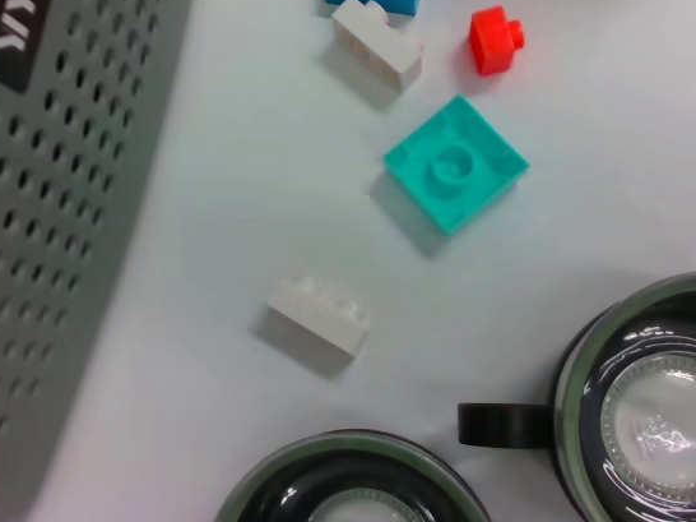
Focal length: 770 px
| the blue block at (454, 165) range from camera | 244 mm |
| the blue block at (454, 165) real width | 32 mm |
